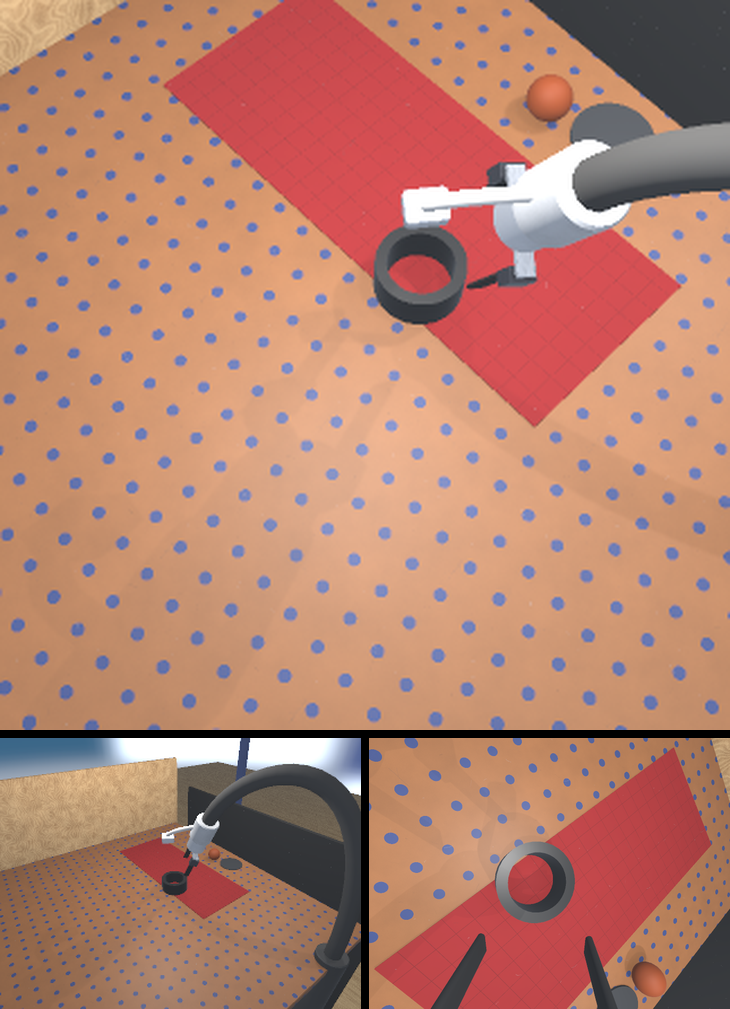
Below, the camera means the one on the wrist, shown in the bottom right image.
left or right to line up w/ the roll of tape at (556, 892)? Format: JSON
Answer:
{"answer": "right"}
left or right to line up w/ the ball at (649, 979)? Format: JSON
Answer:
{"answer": "right"}
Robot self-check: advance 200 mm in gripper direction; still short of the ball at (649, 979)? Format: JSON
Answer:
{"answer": false}
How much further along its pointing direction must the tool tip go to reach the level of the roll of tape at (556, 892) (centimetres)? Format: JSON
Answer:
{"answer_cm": 10.8}
